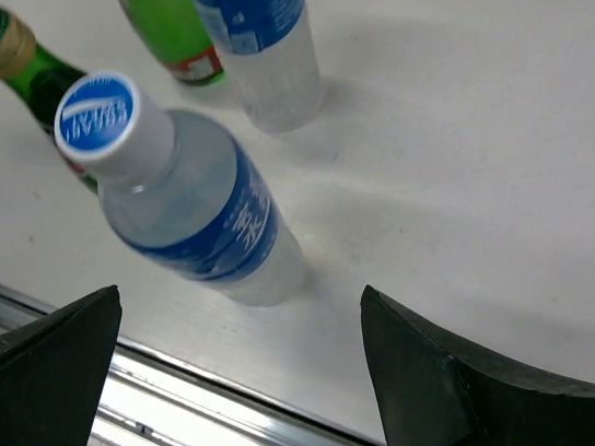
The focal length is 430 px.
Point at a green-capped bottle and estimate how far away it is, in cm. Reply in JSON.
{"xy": [163, 15], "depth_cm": 28.8}
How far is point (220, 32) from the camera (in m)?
0.24
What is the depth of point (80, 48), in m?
0.41
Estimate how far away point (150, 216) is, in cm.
14.5
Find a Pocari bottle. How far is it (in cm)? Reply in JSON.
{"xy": [258, 28], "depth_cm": 23.3}
